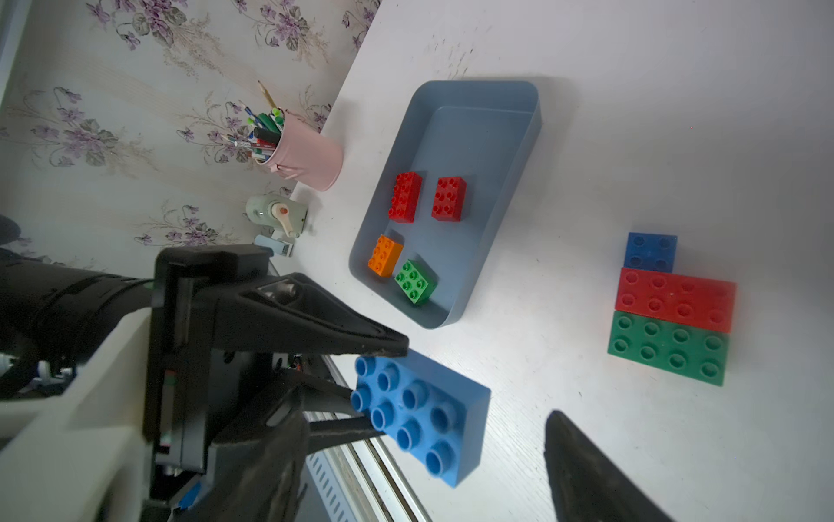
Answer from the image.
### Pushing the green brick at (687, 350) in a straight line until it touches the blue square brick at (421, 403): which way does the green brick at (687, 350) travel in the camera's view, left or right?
Left.

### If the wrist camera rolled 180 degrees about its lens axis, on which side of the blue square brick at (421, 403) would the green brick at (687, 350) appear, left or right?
Left.

